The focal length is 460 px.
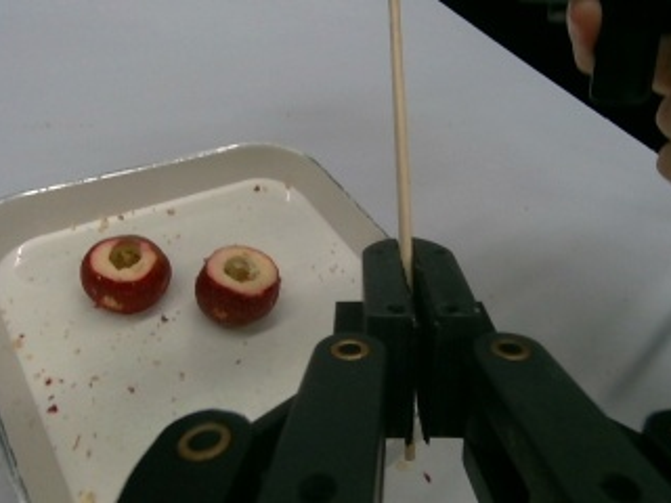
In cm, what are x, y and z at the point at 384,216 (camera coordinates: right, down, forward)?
(2.7, -1.9, 24.6)

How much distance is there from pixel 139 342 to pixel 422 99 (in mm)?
274

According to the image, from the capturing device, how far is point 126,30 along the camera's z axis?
0.31m

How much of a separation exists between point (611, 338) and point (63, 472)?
23.6cm

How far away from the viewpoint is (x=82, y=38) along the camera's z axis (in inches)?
11.50

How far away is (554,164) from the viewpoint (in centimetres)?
32.8

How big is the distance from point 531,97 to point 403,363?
397 mm

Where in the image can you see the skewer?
(399, 124)

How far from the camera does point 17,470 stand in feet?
0.39

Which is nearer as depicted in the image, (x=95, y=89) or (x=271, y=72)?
(x=95, y=89)

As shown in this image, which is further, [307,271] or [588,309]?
[588,309]

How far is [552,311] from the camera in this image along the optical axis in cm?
22.6

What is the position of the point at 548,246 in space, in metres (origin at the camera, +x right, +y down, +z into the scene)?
(0.125, -0.003, 0.262)

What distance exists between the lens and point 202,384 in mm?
159

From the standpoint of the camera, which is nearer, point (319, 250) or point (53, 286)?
point (53, 286)

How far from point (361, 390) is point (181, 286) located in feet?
0.46

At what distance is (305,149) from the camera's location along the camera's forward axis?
0.27m

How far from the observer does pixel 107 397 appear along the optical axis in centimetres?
15.0
